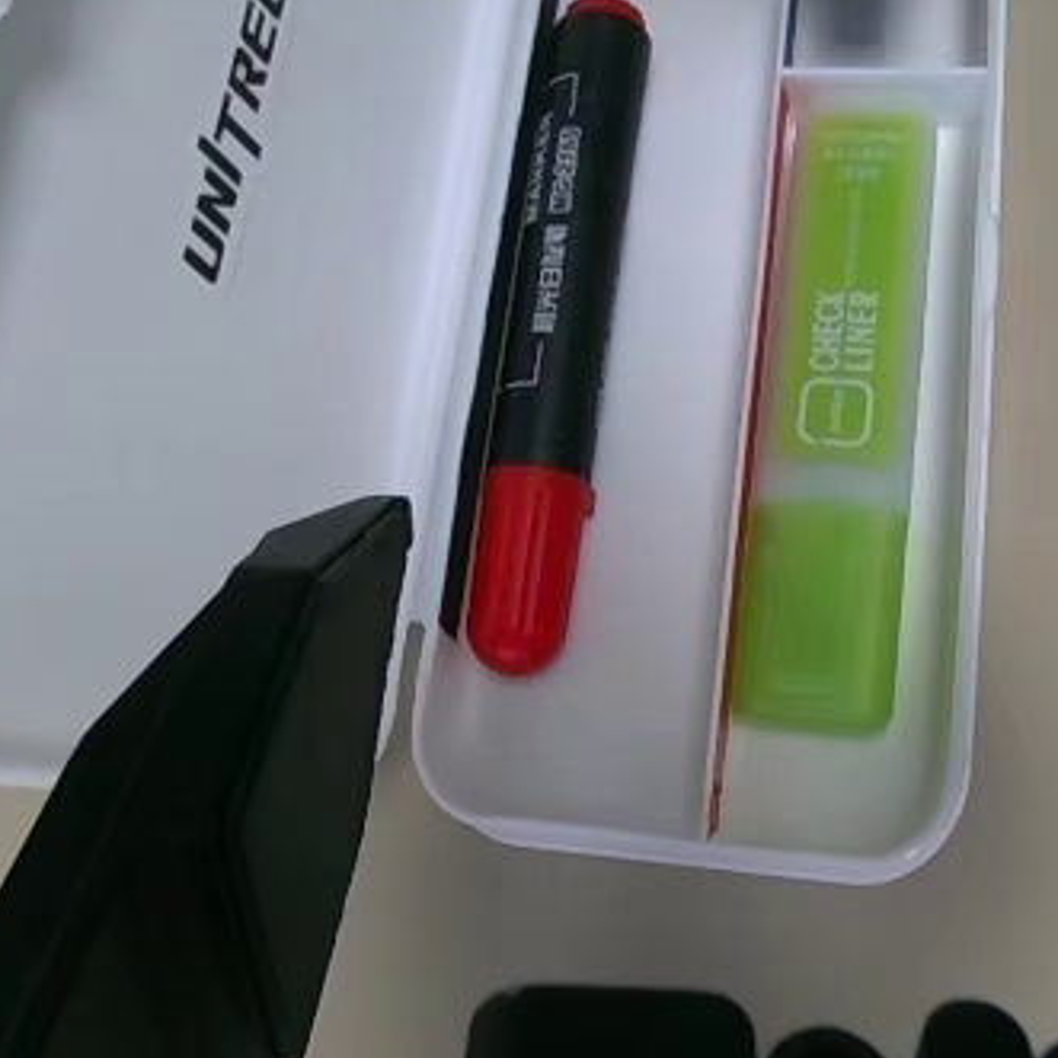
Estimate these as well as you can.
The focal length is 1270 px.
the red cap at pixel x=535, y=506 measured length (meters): 0.034
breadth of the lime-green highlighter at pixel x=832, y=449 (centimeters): 2.5
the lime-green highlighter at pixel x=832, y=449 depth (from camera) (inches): 7.9
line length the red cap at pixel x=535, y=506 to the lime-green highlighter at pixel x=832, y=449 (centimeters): 4.8
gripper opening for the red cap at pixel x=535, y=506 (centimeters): 1.5
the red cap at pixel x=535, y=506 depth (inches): 8.0
